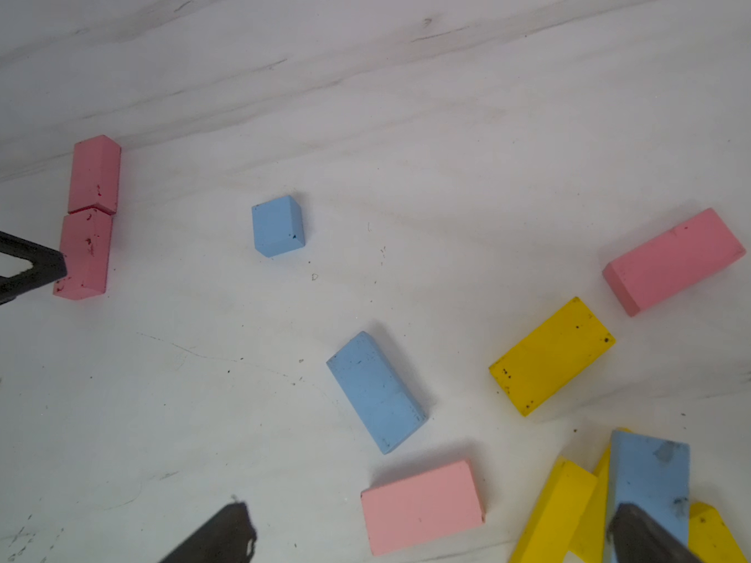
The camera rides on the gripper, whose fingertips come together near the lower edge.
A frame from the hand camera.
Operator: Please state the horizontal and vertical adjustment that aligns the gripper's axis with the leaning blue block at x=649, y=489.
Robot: Right 96 mm / down 46 mm.
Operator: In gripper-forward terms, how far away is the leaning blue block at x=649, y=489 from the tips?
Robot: 52 mm.
